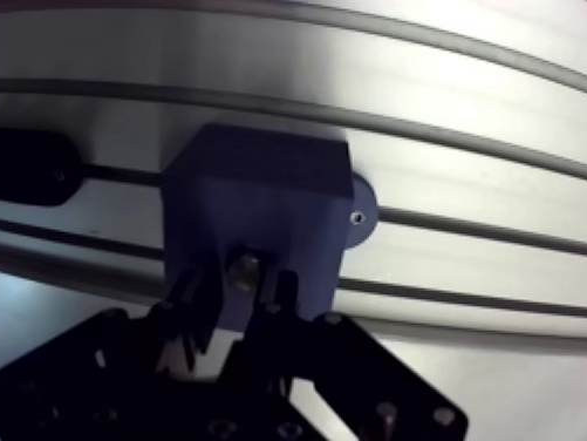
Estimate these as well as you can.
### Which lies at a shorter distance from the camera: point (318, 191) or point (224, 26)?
Point (318, 191)

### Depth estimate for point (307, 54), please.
Roughly 21.0 cm

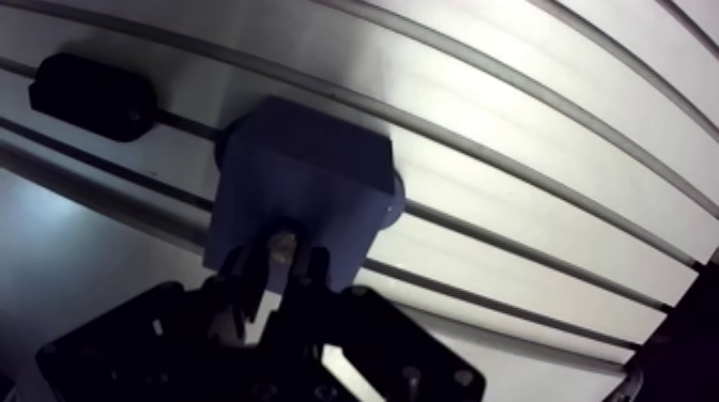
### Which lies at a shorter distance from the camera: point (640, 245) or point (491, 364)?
Point (640, 245)

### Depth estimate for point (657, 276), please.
Roughly 27.6 cm

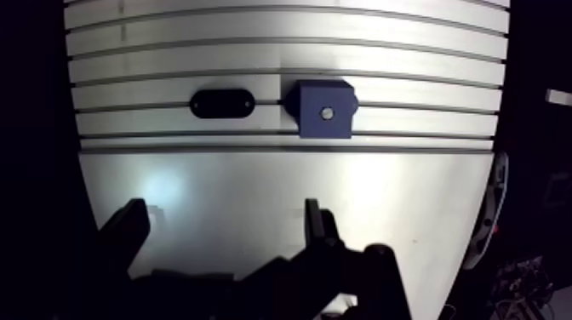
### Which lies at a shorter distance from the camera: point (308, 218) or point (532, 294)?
Point (308, 218)

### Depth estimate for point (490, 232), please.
Roughly 58.6 cm

